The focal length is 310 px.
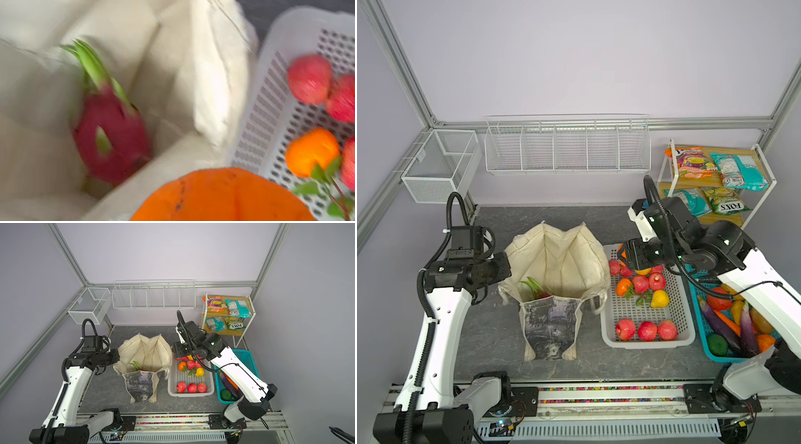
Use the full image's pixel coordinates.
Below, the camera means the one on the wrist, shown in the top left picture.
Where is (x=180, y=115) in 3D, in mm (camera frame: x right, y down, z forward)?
(7, 5, 445)

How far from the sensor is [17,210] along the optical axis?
0.360 metres

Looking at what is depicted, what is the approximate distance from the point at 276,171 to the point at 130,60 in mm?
261

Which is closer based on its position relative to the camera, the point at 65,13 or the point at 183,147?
the point at 183,147

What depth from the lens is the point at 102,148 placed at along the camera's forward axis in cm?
39.1

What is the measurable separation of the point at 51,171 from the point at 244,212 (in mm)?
406

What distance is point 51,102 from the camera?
0.426 m

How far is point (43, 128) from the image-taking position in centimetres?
42.7

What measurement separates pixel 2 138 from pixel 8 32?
0.361ft

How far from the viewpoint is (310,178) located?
330 mm

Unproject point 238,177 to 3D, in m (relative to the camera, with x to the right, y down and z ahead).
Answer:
(0.019, 0.019, 0.091)

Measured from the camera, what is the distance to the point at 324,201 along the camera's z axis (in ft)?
1.205

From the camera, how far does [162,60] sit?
0.484 meters

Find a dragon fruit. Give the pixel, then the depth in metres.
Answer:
(109, 136), 0.393 metres

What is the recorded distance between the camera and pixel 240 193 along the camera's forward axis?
8.6cm

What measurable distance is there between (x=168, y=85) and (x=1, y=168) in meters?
0.227

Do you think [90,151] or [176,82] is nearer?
[90,151]

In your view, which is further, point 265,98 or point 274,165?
point 274,165
